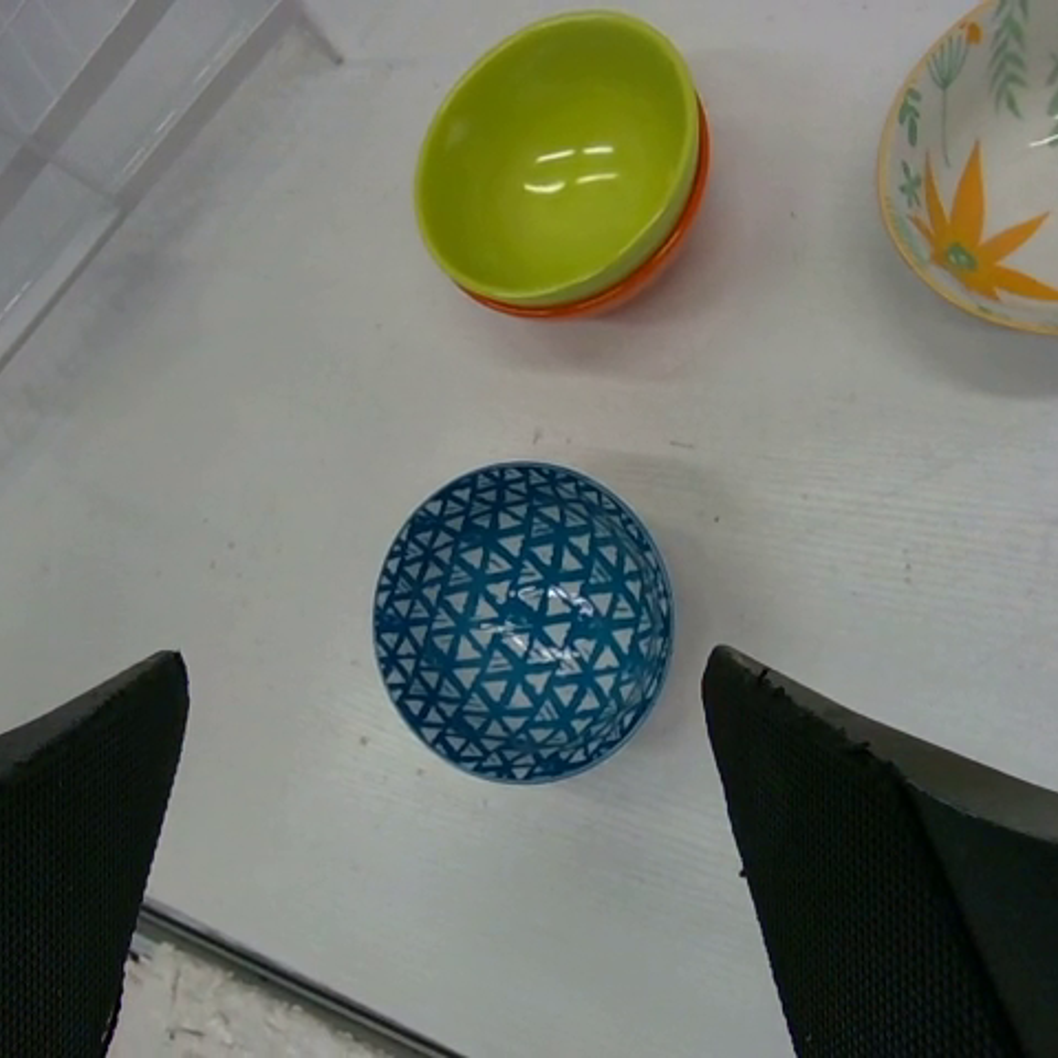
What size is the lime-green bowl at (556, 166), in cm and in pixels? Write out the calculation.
True span ≈ 10.9 cm
Opposite edges: (447, 273), (673, 47)
Span in pixels = √((673 - 447)² + (273 - 47)²) = 320 px
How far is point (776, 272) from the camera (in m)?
0.345
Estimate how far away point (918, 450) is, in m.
0.318
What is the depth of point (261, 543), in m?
0.436
